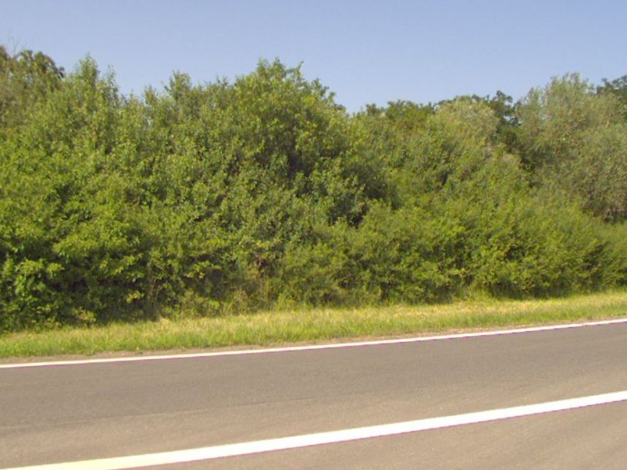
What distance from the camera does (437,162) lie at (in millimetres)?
27656

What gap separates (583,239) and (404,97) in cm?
3721

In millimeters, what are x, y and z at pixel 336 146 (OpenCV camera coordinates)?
(634, -2474, 22802)

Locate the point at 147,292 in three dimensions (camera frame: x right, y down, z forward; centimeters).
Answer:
(-354, 117, 1614)

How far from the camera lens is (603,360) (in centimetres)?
1047

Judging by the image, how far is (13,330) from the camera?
13.5m

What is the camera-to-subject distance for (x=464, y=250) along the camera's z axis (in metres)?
23.8

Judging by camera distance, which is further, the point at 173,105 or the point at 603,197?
the point at 603,197

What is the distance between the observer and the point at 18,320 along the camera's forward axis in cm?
1356

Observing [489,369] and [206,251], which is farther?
[206,251]

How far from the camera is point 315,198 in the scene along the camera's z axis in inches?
848

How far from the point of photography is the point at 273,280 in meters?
18.5

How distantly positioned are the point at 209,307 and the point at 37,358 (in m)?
6.79

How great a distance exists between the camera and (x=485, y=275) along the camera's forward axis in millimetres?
23341

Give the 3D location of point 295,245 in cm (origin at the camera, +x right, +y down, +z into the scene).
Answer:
(-48, 25, 1929)

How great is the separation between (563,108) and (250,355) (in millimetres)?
45720

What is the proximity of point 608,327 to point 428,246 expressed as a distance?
741 cm

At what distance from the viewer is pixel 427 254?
2186cm

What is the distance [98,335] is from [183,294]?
4.36m

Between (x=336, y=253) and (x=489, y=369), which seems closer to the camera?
(x=489, y=369)

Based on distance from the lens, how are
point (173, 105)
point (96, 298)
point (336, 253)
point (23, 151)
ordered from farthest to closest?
point (173, 105) > point (336, 253) > point (23, 151) > point (96, 298)

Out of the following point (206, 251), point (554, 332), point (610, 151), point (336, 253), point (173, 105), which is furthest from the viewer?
point (610, 151)

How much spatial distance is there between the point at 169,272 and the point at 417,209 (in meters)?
9.00
